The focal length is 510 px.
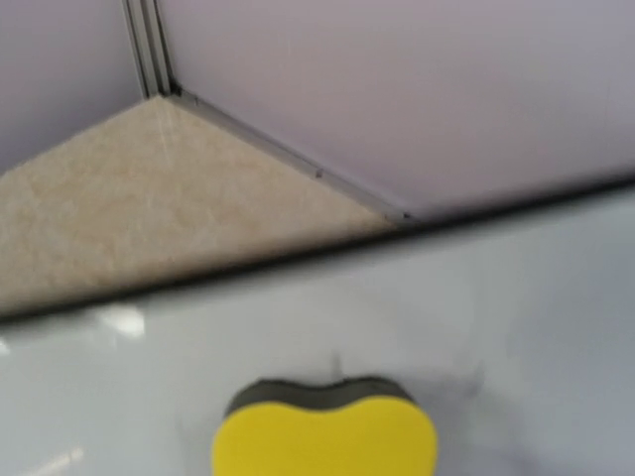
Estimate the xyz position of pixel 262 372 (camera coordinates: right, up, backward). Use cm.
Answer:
(-0.9, -2.5, -9.4)

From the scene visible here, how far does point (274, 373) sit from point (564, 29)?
30.0 centimetres

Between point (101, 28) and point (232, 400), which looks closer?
point (232, 400)

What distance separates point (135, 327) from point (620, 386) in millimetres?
106

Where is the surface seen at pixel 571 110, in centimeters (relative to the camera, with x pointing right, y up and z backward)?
(17.5, 8.6, -31.4)

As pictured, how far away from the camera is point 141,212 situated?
18.21 inches

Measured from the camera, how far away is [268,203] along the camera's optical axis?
0.469 meters

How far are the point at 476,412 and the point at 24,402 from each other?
0.088 m

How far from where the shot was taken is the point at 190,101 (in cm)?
64.4

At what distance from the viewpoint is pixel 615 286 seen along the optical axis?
105mm

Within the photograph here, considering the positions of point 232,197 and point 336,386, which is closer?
point 336,386

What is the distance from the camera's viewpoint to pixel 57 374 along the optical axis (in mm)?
85

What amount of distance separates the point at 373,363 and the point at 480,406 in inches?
0.97

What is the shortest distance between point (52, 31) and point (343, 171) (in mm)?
370

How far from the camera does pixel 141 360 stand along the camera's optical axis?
0.291ft

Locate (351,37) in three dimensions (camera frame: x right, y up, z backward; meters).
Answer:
(0.033, 0.170, -0.409)

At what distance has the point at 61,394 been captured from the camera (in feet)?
0.279

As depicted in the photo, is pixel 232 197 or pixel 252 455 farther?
pixel 232 197

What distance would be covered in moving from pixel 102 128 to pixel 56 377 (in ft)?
1.816

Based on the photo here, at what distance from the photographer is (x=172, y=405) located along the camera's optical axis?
9.1 cm

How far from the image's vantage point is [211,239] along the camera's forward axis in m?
0.436
